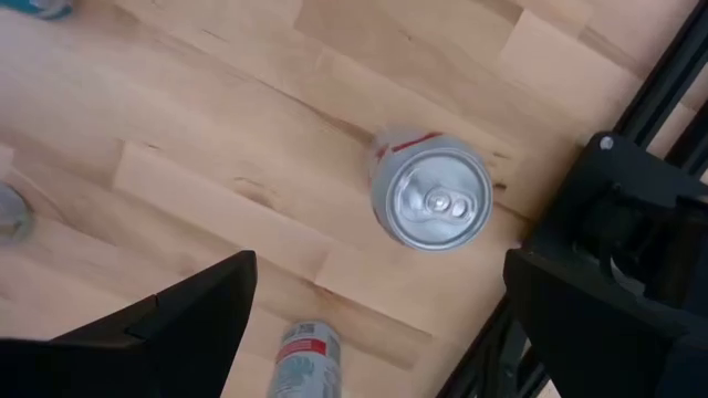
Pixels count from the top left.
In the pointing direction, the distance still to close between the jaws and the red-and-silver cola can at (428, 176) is seventy-five millimetres.
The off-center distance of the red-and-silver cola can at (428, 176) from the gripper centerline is twenty-seven millimetres to the right.
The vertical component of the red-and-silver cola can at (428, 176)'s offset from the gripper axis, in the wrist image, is five millimetres up.
